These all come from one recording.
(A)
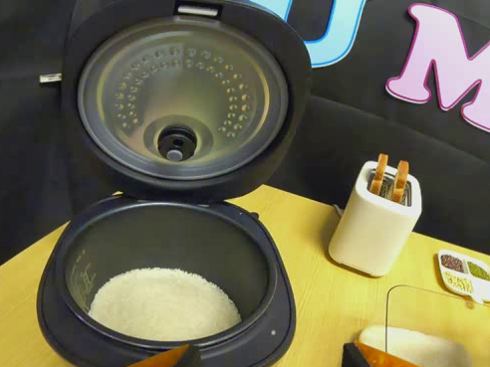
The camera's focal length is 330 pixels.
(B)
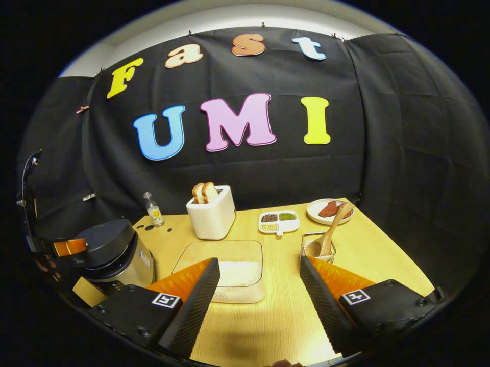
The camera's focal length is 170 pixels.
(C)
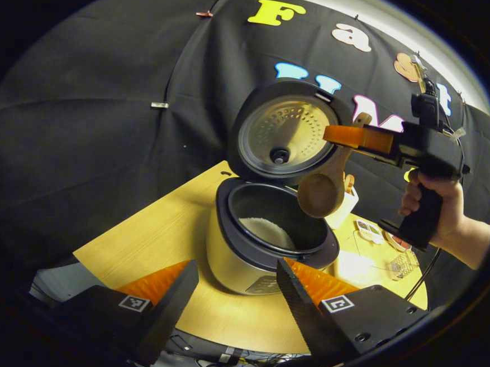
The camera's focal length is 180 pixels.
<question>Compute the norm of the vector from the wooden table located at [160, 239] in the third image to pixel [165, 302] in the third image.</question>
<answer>Around 30.7 cm, point to point.</answer>
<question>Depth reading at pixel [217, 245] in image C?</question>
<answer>Depth: 25.6 cm.</answer>
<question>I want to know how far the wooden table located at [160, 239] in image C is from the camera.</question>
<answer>Looks like 33.9 cm.</answer>
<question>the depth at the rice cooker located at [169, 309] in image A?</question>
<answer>31.7 cm from the camera.</answer>
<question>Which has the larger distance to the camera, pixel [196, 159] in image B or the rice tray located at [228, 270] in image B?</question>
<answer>Pixel [196, 159] in image B is the farther one.</answer>
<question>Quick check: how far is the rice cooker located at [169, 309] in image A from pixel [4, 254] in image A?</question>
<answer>Looks like 76.7 cm.</answer>
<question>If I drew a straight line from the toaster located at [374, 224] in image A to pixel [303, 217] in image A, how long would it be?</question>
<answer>It's about 21.6 cm.</answer>
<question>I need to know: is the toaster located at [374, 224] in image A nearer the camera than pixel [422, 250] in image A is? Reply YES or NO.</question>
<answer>YES</answer>
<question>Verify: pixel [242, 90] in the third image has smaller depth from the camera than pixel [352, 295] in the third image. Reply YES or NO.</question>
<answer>NO</answer>
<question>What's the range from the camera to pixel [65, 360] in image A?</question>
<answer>Around 16.6 cm.</answer>
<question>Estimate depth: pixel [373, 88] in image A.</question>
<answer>It's 67.4 cm away.</answer>
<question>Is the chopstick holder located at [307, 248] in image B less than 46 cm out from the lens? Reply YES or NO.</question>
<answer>YES</answer>
